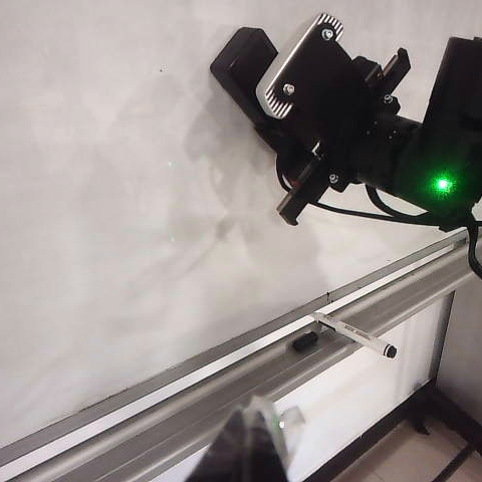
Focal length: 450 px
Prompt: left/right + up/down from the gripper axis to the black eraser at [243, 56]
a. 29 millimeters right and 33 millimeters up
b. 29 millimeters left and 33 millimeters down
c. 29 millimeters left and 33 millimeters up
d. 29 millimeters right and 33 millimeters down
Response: c

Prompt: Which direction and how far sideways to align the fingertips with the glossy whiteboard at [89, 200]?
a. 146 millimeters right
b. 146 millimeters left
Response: b

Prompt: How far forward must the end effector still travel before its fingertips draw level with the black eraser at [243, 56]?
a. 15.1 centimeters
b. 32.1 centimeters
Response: b

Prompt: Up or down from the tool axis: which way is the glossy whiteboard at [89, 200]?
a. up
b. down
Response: b

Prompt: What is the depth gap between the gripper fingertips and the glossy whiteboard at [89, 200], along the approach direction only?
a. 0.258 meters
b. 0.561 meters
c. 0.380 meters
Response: a

